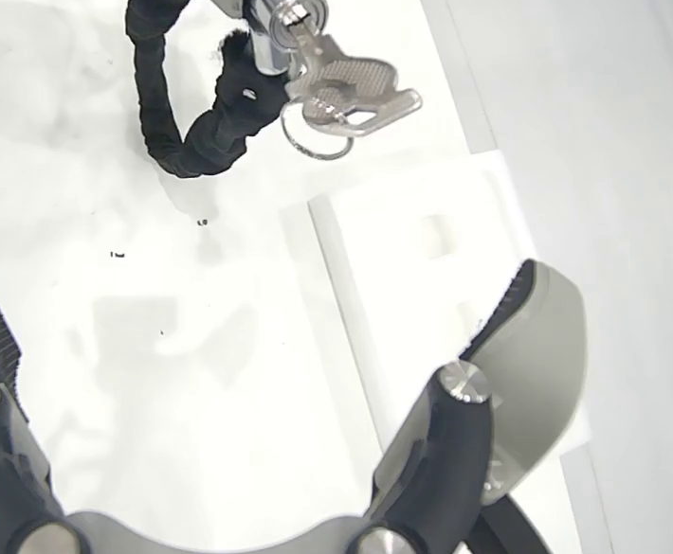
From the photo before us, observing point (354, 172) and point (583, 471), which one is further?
point (583, 471)

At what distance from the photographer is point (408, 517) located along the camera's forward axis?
7.2cm

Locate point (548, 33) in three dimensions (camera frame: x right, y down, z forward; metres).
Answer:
(0.661, -0.764, 1.497)

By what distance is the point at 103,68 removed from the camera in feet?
1.218

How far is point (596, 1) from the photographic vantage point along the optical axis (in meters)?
1.616

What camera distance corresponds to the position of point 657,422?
148.8 centimetres

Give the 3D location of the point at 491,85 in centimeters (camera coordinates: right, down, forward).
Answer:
(44.1, -55.4, 137.4)

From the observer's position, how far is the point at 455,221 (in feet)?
1.551

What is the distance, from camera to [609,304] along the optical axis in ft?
4.788

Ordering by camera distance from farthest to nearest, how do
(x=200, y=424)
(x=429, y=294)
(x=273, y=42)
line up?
1. (x=429, y=294)
2. (x=200, y=424)
3. (x=273, y=42)

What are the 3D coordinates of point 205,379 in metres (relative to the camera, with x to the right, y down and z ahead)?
(-0.116, 0.091, 0.390)

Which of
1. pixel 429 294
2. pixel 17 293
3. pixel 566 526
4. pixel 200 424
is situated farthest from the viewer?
pixel 566 526

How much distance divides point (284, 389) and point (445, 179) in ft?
0.835

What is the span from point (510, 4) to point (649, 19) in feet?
2.106

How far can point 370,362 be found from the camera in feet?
1.380

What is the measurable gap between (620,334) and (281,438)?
1.357 m

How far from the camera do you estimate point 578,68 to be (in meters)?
1.530

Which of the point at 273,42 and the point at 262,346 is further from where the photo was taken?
the point at 262,346

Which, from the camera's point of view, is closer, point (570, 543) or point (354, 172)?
point (354, 172)

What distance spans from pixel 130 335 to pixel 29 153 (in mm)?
182

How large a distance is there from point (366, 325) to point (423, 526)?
1.146ft

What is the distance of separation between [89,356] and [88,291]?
55mm

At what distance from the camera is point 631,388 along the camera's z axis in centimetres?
146.0
